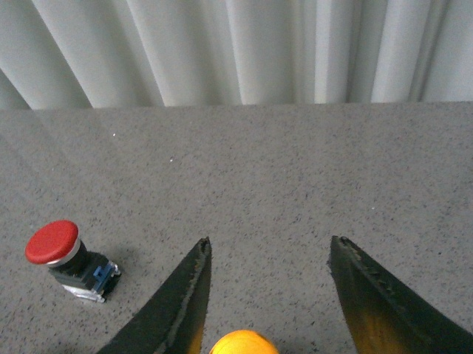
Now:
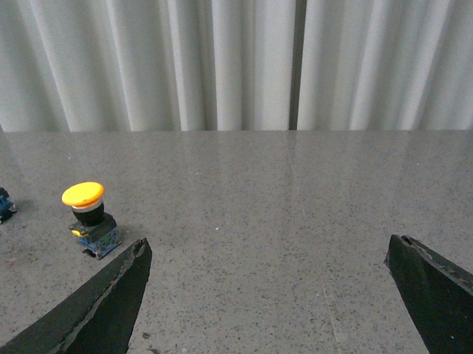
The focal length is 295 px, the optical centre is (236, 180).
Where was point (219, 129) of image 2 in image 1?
[375, 98]
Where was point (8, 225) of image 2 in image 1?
[112, 307]
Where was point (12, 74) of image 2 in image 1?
[91, 35]
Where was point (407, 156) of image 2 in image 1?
out of view
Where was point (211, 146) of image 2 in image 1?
[378, 141]
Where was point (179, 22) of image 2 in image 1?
out of view
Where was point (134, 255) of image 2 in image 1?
on the gripper
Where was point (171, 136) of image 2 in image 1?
[305, 117]
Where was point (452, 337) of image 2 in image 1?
on the gripper
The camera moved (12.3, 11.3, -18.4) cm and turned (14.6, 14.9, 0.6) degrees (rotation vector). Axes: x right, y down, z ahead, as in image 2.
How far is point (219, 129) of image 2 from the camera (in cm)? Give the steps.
In image 1: (375, 98)
Lens distortion: small
Without the rotation = (375, 98) rotated by (-14.6, -14.9, -0.6) degrees = (286, 178)
Shift in x = 286 - 219 = 67 px
Pixels from centre = 286 - 236 = 50 px
Depth = (focal length * move right - pixels from centre * move ahead) / shift = (295 * 12.3 - 50 * (-18.4)) / 67 = (3628.5 - (-920)) / 67 = 4548.5 / 67 = 67.9 cm
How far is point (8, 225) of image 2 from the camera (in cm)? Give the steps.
In image 1: (112, 307)
Lens distortion: small
Without the rotation = (112, 307) rotated by (-14.6, -14.9, -0.6) degrees = (-26, 449)
Shift in y = 449 - 225 = 224 px
Pixels from centre = 449 - 180 = 269 px
Depth = (focal length * move down - pixels from centre * move ahead) / shift = (295 * 11.3 - 269 * (-18.4)) / 224 = (3333.5 - (-4949.6)) / 224 = 8283.1 / 224 = 37.0 cm
